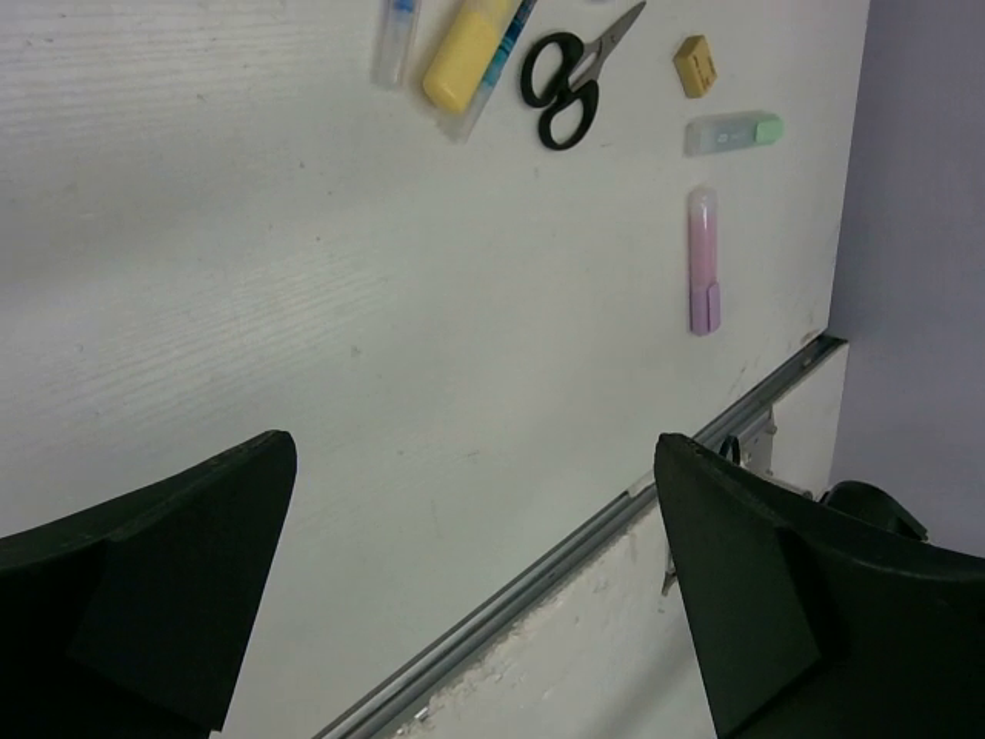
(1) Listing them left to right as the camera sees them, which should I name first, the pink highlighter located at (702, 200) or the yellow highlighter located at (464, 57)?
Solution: the yellow highlighter
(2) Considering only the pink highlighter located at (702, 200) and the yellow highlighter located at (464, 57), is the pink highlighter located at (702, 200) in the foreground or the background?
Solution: the background
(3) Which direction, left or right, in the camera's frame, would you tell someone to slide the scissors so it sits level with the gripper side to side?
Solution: left
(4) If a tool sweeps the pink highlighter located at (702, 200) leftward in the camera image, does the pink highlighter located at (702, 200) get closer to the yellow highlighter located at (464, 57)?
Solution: yes
